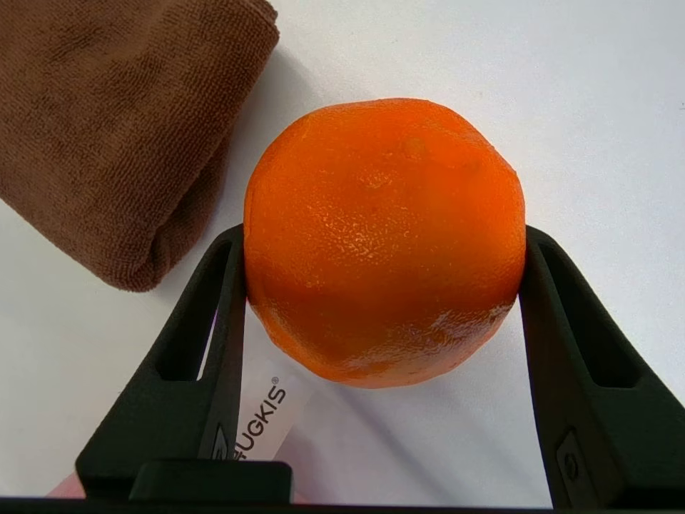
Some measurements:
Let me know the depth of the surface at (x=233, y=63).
14.1 cm
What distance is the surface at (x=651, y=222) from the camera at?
16.4 cm
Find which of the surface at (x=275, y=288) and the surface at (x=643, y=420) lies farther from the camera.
the surface at (x=275, y=288)
